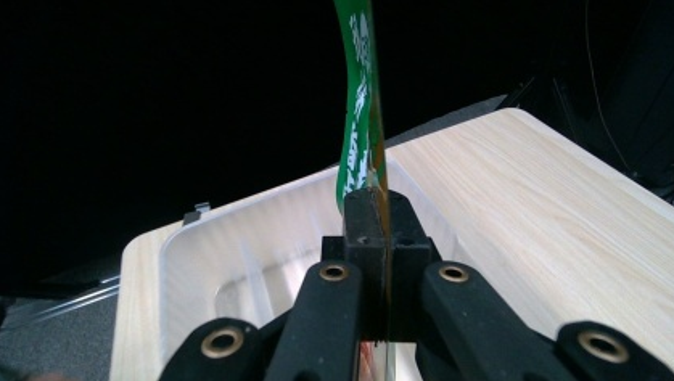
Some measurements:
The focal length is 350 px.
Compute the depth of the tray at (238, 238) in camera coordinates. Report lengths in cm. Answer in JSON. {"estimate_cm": 35.2}
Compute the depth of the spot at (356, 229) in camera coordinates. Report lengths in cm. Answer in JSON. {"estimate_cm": 8.5}
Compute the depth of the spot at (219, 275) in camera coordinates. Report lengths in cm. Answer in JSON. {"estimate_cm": 37.0}
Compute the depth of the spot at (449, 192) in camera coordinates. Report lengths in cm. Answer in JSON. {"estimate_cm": 43.7}
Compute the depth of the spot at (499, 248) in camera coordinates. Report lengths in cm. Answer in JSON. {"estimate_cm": 36.9}
